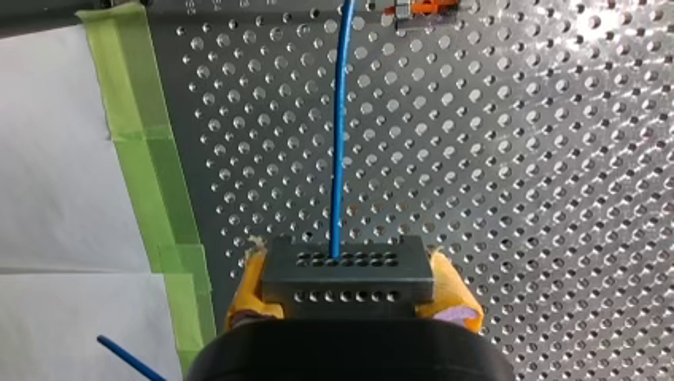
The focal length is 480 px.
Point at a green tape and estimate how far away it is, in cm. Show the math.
Pixel: (143, 159)
Endpoints: (128, 193), (184, 178)
Size in pixels = √((184 − 128)² + (193 − 178)²) = 58 px
True size ≈ 5.1 cm
Distance from the camera = focal length × true size ÷ size in pixels = 480 × 5.1 ÷ 58 = 42.2 cm
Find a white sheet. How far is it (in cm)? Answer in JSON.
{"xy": [54, 207], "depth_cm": 41.4}
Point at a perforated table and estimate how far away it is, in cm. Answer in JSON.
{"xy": [557, 197], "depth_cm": 37.1}
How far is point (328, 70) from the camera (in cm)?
35.5
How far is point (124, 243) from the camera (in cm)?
41.9
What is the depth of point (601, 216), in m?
0.373
